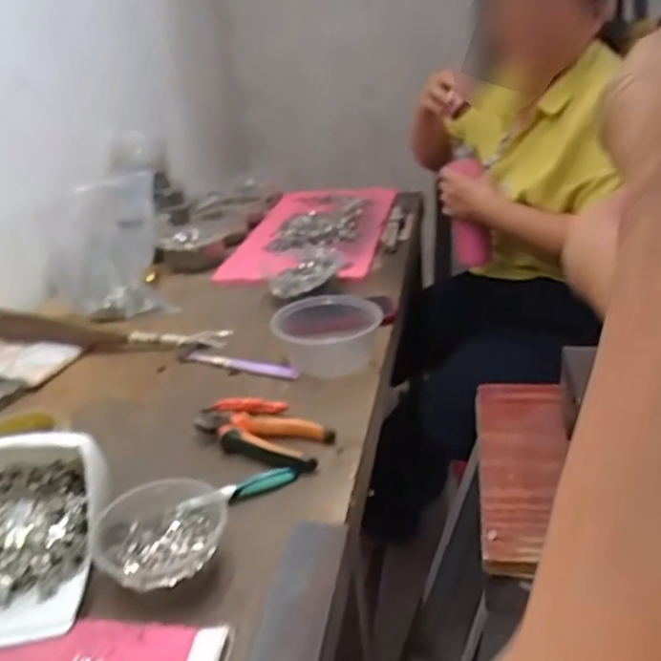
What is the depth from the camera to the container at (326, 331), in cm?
84.4
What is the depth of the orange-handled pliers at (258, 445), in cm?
69.3
